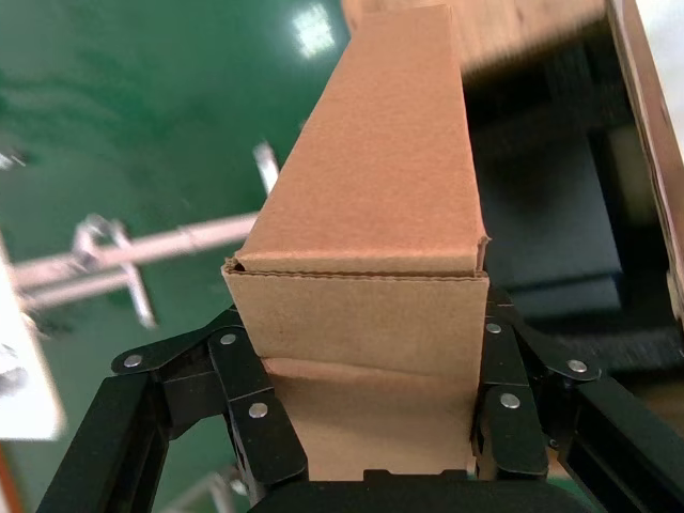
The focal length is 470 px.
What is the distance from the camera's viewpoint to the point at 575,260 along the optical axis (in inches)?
24.68

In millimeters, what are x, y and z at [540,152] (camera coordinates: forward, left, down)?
(615, -265, -139)

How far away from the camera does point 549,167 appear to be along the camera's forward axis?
61.5 centimetres

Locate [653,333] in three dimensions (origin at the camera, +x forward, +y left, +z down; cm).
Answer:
(49.4, -34.0, 8.5)

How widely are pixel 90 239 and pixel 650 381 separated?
3.026ft

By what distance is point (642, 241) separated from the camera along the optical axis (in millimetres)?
598

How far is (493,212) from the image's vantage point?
2.198 feet

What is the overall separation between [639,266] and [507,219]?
180 millimetres

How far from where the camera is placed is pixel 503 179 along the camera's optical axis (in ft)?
2.131

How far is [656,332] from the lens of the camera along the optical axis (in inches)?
19.42

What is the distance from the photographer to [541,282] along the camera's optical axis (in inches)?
25.70

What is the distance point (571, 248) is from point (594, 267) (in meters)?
0.039

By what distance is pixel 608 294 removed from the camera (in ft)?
1.961

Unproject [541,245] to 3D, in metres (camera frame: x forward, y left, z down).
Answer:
(0.645, -0.280, -0.016)

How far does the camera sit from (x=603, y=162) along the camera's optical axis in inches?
23.01
